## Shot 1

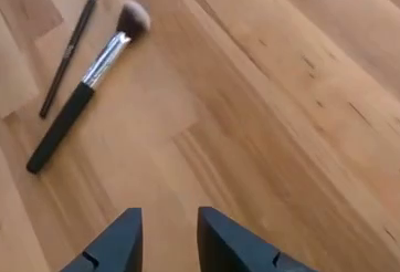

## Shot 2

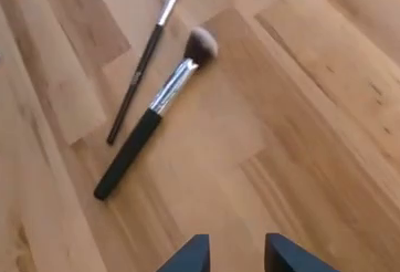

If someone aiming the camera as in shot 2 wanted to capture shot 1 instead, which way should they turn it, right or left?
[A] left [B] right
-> B
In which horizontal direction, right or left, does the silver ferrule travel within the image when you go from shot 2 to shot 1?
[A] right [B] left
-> B
